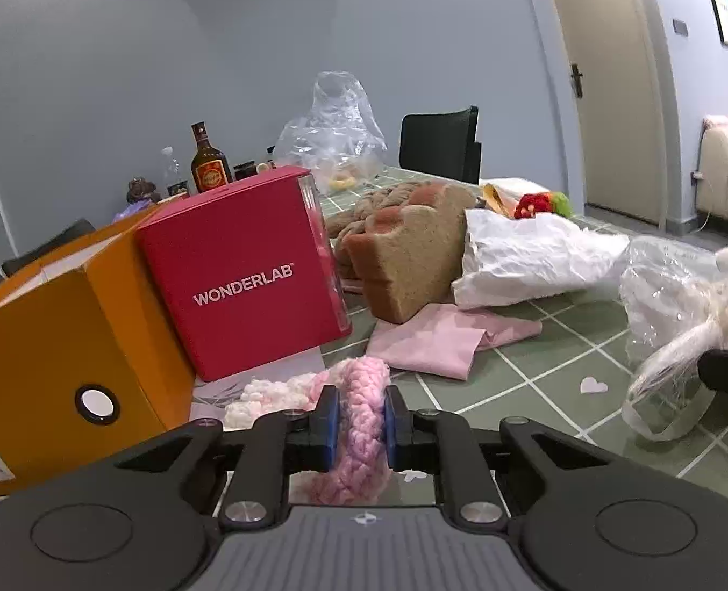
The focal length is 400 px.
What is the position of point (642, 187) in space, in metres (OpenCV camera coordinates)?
(1.815, -0.713, 2.092)

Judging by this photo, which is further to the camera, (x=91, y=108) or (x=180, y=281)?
(x=91, y=108)

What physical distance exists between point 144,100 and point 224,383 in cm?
110.5

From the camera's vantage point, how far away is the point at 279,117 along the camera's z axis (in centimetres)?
110.3

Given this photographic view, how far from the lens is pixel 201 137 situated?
36.08 inches

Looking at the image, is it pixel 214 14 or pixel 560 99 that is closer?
pixel 214 14

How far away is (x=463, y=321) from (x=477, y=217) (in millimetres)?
97

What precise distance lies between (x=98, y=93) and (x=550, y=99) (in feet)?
5.24

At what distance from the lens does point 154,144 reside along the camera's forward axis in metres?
1.02

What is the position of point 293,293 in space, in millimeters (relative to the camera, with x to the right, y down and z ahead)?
(-47, -2, 263)

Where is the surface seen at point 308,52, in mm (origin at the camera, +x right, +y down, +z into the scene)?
(-169, -739, 1051)

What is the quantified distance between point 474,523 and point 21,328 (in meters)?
0.21

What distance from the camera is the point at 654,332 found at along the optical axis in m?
0.14

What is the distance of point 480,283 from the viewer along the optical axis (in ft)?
0.77

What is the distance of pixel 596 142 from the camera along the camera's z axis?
2.36m

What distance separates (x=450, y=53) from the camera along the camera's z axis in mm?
1158

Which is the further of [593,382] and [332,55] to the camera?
[332,55]

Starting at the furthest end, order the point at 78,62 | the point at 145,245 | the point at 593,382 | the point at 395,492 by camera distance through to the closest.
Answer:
the point at 78,62 > the point at 145,245 > the point at 593,382 > the point at 395,492

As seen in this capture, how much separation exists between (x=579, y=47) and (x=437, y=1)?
178.5cm

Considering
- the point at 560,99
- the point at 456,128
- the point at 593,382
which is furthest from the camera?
the point at 560,99

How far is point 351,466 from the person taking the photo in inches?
4.70

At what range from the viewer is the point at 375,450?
121 millimetres

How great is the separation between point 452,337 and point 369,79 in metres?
1.14
